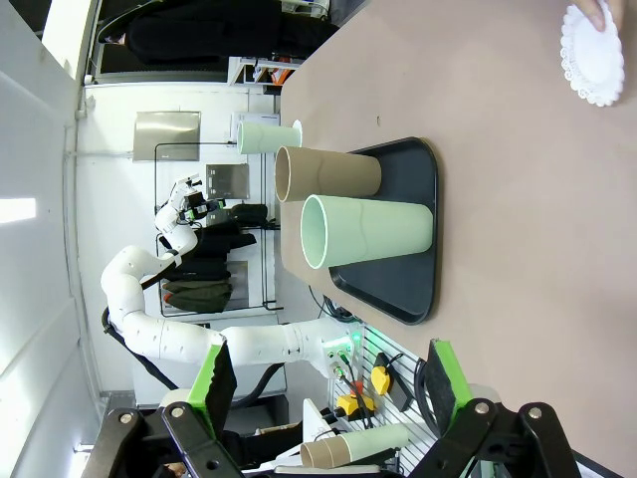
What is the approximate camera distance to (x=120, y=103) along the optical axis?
3.512 metres

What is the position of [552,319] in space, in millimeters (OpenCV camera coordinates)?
(221, 66, 292)

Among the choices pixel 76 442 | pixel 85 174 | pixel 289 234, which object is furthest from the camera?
pixel 85 174

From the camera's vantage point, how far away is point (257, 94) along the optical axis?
13.587 feet

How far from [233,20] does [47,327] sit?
290.9cm

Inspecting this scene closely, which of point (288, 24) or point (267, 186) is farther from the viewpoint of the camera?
point (267, 186)

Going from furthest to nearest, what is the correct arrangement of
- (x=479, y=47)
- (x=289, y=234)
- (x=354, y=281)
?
(x=289, y=234) → (x=354, y=281) → (x=479, y=47)

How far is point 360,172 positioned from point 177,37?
2001 mm

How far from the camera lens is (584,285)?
0.848ft

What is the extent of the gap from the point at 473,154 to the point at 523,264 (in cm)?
13.9

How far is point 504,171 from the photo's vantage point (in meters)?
0.342

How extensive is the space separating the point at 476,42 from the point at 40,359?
3.390 meters

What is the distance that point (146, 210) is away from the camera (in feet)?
12.505

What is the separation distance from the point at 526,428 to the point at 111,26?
8.576 feet

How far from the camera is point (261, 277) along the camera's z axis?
175.35 inches

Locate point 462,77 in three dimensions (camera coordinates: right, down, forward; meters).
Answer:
(0.170, -0.209, 0.380)

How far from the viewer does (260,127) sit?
0.878m

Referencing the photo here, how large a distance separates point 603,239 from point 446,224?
8.43 inches

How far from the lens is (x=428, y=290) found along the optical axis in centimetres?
47.3

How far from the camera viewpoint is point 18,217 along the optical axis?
6.897 feet

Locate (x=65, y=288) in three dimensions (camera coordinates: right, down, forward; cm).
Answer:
(-268.3, 39.8, 310.8)

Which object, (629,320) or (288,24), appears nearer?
(629,320)

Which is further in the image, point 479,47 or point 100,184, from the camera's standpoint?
point 100,184
